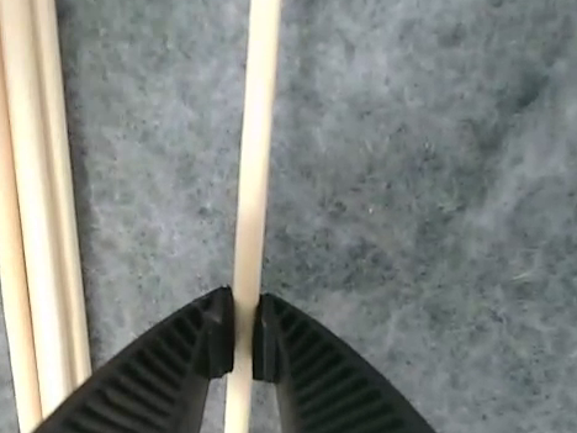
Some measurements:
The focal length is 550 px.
Could you work out the distance between pixel (189,19) and the single chopstick at pixel (261,107)? I need it in cm. Just the number.
2.8
How far does pixel (189,19) lie from the point of view of this shot? I need it in cm. Just the number.
12.5
depth from camera for the single chopstick at pixel (261,107)
I need it in cm. Just the number.
11.7
How do pixel (451,210) and pixel (351,384) compare, which is closer to the camera?
pixel (351,384)
Pixel (111,137) — depth? I need it in cm. Just the number.
13.0
distance camera pixel (121,20)
I need it in cm. Just the number.
12.6
Give the 3D distance separating pixel (121,20) and pixel (451,210). I need it in cm. Just the number.
8.7
So how far is pixel (348,6) from pixel (249,248)? I need it in cm. Just the number.
5.8
